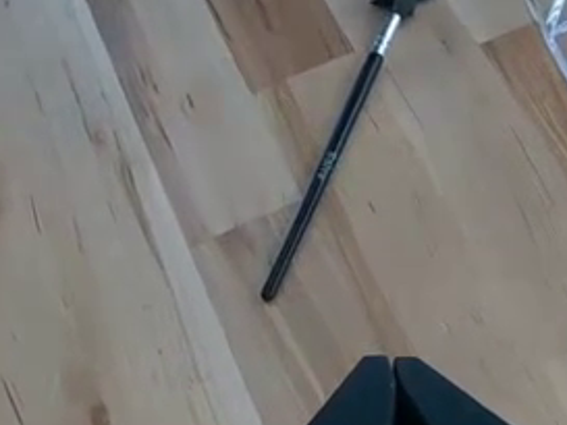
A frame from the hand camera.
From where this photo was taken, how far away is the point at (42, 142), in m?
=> 0.263
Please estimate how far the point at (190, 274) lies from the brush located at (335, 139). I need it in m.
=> 0.072
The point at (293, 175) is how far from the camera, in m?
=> 0.246
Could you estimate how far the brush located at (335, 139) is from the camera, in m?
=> 0.248
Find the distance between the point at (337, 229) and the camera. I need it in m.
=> 0.235
